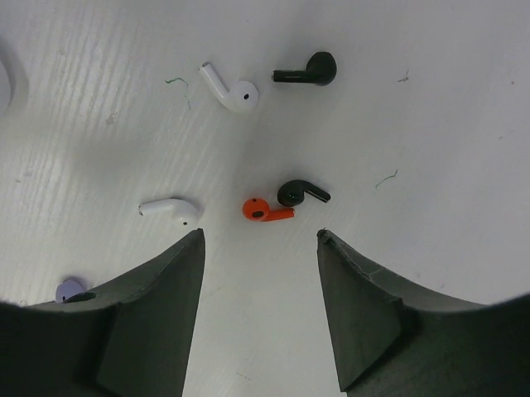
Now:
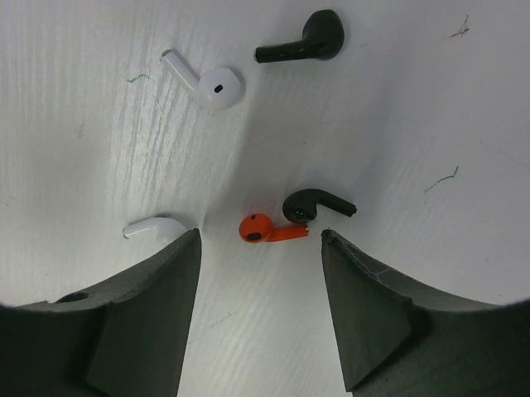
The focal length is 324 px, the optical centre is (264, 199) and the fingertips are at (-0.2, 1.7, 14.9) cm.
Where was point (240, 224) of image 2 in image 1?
[244, 205]
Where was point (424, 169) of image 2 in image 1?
[376, 170]
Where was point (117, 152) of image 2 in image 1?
[146, 141]
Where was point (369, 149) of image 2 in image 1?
[341, 152]
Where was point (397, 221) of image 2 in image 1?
[357, 207]
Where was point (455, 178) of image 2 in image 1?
[395, 178]
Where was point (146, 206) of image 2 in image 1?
[163, 188]
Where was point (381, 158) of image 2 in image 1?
[349, 159]
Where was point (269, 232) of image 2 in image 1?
[266, 213]
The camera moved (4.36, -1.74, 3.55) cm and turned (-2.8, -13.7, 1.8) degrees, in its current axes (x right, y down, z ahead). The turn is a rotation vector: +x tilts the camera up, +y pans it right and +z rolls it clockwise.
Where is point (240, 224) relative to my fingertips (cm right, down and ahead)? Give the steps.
Same point in image 1: (244, 205)
Lens distortion: small
With the camera's turn undone = (244, 205) rotated by (2.8, 13.7, -1.8) degrees = (322, 188)
Shift in x = 322 - 240 = 82 px
Pixels from centre = 322 - 264 = 58 px
Depth = (focal length × move right - pixels from centre × move ahead) / shift = (324 × 4.36 - 58 × 3.55) / 82 = (1412.64 - 205.9) / 82 = 1206.74 / 82 = 14.7 cm
Right of the camera = (x - centre x) × depth / focal length = (240 - 264) × 14.7 / 324 = -1.1 cm
Down from the camera = (y - centre y) × depth / focal length = (224 - 199) × 14.7 / 324 = 1.1 cm
Offset = (right, down, depth) - fingertips = (-1.1, 1.1, 14.7) - (-0.2, 1.7, 14.9) = (-0.9, -0.6, -0.2) cm
Would closing now pinch that exact spot? yes
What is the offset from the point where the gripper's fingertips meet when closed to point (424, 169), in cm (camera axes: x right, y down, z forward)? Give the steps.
Same point in image 1: (376, 170)
Lens distortion: small
With the camera's turn undone = (376, 170) rotated by (2.8, 13.7, -1.8) degrees = (472, 144)
Shift in x = 472 - 424 = 48 px
Pixels from centre = 472 - 264 = 208 px
Depth = (focal length × move right - pixels from centre × move ahead) / shift = (324 × 4.36 - 208 × 3.55) / 48 = (1412.64 - 738.4) / 48 = 674.24 / 48 = 14.0 cm
Right of the camera = (x - centre x) × depth / focal length = (424 - 264) × 14.0 / 324 = 6.9 cm
Down from the camera = (y - centre y) × depth / focal length = (169 - 199) × 14.0 / 324 = -1.3 cm
Offset = (right, down, depth) - fingertips = (6.9, -1.3, 14.0) - (-0.2, 1.7, 14.9) = (7.1, -3.0, -0.9) cm
Would closing now pinch that exact spot? no
